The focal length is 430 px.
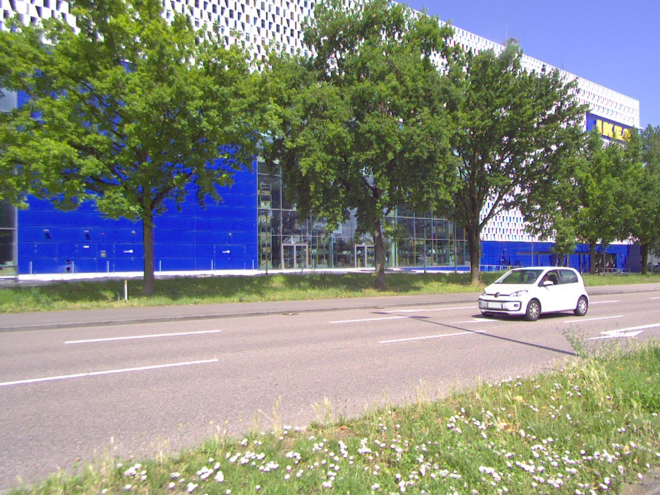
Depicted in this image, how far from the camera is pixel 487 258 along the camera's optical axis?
53.1 m

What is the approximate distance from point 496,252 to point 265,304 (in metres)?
45.4

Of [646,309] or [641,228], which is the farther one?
[641,228]

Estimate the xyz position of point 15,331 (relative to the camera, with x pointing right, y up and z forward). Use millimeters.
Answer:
(-7396, -1899, 10160)

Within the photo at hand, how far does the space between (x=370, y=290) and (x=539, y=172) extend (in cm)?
1476

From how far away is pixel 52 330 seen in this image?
34.3 feet

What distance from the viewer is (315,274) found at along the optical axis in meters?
26.1

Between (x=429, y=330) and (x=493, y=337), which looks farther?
(x=429, y=330)

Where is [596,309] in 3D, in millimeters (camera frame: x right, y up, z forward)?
(8733, -1942, 13742)

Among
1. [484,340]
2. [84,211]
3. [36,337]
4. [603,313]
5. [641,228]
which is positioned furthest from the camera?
[641,228]

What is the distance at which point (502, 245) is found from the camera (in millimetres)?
54829

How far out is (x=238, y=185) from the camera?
119 feet

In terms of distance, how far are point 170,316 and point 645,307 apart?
51.3 ft

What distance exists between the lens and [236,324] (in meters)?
11.1

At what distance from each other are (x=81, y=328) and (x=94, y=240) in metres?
23.2

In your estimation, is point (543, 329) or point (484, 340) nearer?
point (484, 340)

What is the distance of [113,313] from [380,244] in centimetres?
1450

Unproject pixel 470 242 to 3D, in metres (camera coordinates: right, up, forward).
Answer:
(9.28, 0.33, 27.96)

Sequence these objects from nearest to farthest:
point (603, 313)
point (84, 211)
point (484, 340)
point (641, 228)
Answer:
point (484, 340) → point (603, 313) → point (84, 211) → point (641, 228)

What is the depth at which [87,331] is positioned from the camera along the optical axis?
32.6ft

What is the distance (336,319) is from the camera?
11603 millimetres

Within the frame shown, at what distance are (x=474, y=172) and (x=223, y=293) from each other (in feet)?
56.9

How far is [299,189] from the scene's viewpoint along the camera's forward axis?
26109 millimetres
